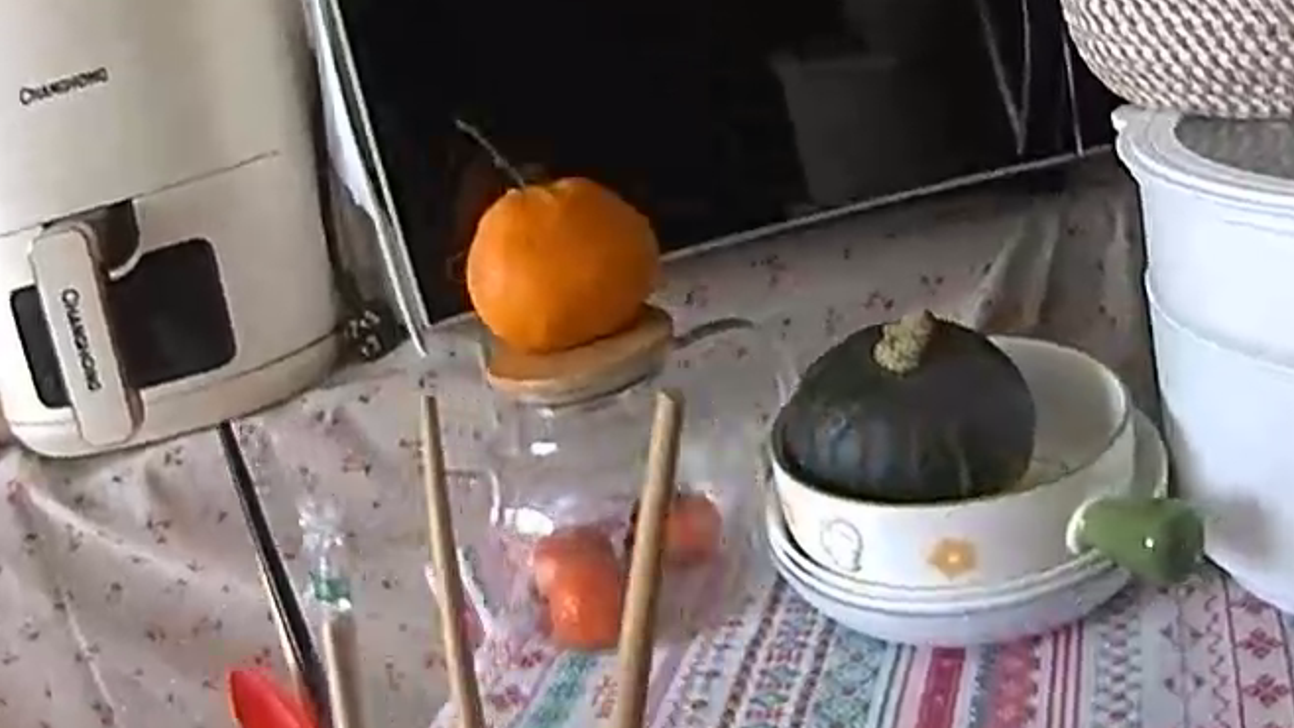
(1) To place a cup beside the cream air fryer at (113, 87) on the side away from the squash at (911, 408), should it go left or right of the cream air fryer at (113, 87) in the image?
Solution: left
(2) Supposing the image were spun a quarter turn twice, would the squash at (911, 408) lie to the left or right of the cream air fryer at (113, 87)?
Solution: left
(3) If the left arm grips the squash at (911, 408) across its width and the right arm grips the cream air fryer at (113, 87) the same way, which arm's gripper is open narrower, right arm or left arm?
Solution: left arm
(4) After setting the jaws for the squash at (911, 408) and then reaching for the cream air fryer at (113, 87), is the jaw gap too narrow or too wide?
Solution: too narrow
